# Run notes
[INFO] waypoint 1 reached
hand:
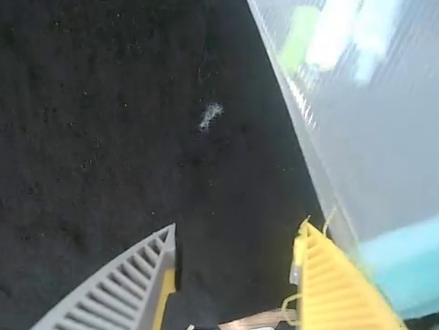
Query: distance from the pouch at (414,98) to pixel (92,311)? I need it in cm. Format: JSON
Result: {"answer_cm": 17.6}
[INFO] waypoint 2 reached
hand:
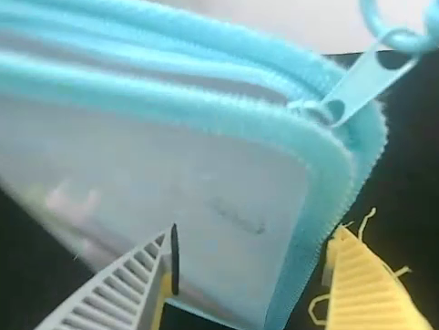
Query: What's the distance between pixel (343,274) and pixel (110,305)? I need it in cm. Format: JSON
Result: {"answer_cm": 6.0}
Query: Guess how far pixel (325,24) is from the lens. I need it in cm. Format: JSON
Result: {"answer_cm": 69.9}
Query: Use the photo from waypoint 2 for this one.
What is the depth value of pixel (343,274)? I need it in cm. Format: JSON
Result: {"answer_cm": 10.9}
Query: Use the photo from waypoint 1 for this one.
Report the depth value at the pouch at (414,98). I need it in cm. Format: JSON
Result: {"answer_cm": 20.1}
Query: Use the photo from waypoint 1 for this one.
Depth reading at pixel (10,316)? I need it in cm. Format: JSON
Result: {"answer_cm": 26.5}
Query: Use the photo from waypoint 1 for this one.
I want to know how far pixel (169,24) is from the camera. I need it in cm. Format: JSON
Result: {"answer_cm": 22.8}
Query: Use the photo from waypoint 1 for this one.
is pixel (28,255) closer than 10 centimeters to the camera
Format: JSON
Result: {"answer": false}
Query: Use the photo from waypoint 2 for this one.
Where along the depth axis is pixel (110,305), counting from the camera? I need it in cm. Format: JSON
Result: {"answer_cm": 9.9}
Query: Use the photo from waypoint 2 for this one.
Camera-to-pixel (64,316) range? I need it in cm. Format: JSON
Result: {"answer_cm": 9.3}
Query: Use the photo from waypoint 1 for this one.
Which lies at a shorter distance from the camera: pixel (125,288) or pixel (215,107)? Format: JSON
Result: {"answer": "pixel (125,288)"}
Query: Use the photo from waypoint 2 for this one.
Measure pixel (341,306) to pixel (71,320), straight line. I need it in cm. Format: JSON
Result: {"answer_cm": 6.2}
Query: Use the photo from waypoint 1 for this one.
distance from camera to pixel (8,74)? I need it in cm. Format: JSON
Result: {"answer_cm": 23.8}
